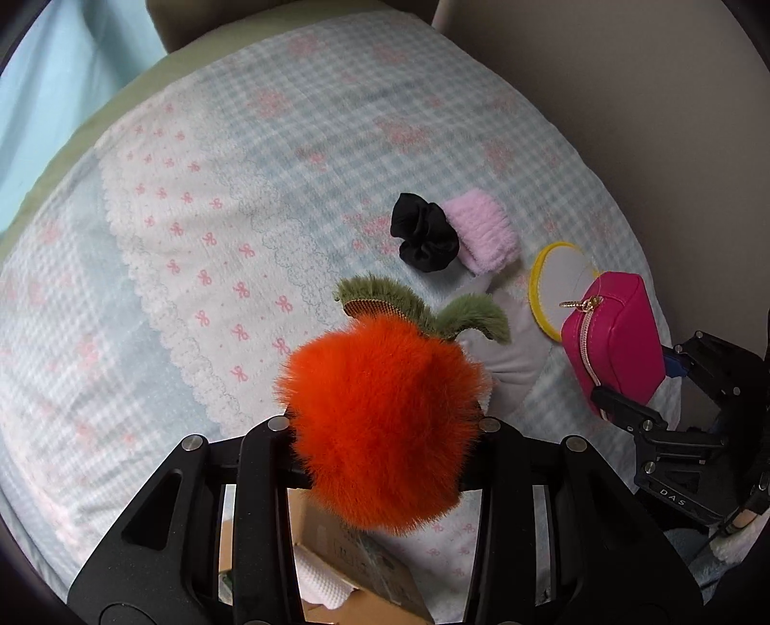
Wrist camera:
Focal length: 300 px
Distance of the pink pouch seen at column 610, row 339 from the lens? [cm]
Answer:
12.8 cm from the camera.
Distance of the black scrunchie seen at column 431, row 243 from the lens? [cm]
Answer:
24.2 cm from the camera.
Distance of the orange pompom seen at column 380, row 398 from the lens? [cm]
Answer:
6.4 cm from the camera.
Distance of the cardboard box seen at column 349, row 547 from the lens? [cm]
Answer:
17.0 cm from the camera.
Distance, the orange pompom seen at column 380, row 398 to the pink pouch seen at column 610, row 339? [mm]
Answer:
Best guess: 140 mm.
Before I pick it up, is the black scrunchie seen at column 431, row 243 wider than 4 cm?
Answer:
yes
